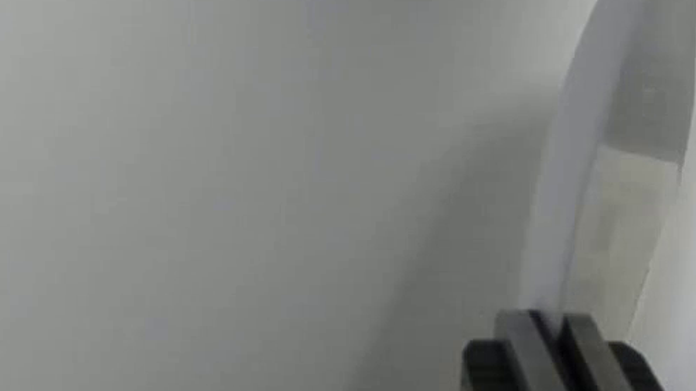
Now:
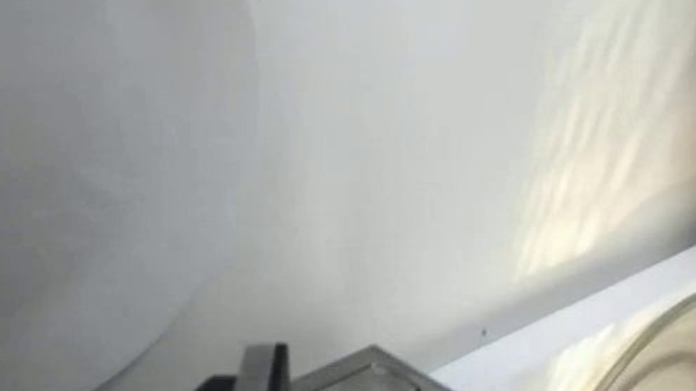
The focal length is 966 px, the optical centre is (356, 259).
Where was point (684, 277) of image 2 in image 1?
out of view
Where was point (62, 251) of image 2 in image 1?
out of view
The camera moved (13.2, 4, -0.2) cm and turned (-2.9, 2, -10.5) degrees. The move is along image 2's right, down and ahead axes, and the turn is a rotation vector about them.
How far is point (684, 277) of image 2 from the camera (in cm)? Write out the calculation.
In image 1: out of view, so can't triangulate
Estimated depth: about 55.3 cm
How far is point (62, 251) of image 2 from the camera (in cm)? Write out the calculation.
In image 1: out of view, so can't triangulate
Estimated depth: about 31.0 cm
